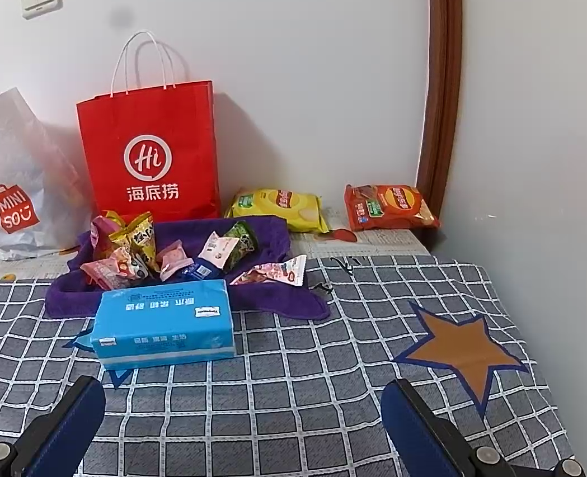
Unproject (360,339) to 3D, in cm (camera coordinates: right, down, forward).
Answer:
(8.3, 12.0, 40.4)

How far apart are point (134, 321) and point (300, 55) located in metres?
0.560

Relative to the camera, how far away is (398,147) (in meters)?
0.741

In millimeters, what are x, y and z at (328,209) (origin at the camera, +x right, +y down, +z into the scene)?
(77, -64, 757)

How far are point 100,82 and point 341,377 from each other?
0.649 metres

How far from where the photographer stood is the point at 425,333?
415 mm

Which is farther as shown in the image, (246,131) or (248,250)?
(246,131)

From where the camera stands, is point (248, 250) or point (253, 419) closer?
point (253, 419)

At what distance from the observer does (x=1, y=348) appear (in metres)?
0.321

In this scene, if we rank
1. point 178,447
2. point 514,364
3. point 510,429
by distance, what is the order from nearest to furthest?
point 178,447 → point 510,429 → point 514,364

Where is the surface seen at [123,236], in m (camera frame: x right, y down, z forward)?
(-0.246, -0.007, 0.461)

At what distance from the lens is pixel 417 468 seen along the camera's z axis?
7.8 cm

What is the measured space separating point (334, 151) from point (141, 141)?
0.390 m

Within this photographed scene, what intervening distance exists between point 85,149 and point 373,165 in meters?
0.584

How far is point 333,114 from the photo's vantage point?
2.233 feet

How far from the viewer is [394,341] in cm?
40.0

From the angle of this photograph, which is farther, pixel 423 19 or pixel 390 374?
pixel 423 19

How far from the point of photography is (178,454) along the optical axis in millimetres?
250

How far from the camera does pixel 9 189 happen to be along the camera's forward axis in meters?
0.454

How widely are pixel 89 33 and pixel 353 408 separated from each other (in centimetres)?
73.9

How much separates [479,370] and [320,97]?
21.96 inches

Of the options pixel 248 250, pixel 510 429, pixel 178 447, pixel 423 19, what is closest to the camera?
pixel 178 447

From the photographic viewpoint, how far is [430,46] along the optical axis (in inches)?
24.89
